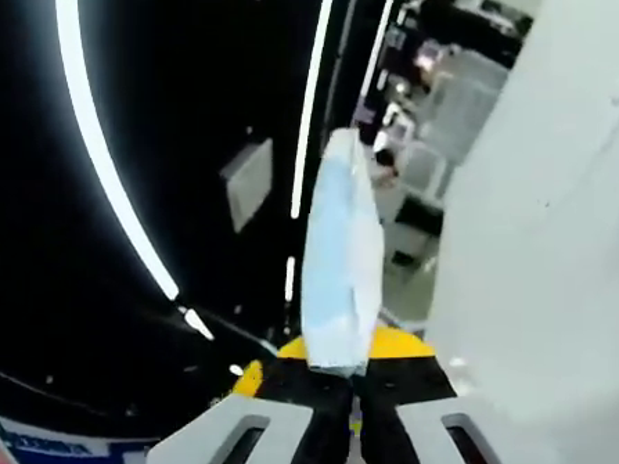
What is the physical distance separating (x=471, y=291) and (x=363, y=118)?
3159mm

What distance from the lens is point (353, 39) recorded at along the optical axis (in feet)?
13.928

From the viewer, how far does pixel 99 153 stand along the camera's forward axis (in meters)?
1.326

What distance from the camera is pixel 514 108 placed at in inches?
22.66

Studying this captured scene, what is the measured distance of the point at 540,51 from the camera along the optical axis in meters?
0.446

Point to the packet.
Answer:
(344, 265)

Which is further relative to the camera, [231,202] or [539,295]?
[231,202]

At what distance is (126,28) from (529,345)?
93.42 inches

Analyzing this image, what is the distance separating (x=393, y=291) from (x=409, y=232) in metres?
1.050

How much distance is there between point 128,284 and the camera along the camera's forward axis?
2.064 meters

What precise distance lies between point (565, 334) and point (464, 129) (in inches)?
36.25

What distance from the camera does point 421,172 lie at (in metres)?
2.483

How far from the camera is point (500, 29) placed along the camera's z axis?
168.5 centimetres

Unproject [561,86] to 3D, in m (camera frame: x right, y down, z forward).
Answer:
(0.465, -0.259, 0.344)

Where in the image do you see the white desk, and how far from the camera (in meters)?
(554, 286), 0.279 meters

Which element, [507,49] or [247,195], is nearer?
[507,49]

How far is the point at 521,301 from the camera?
34.9 cm

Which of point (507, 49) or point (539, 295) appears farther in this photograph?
point (507, 49)

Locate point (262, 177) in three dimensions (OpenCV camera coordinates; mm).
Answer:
(-587, -653, 3551)
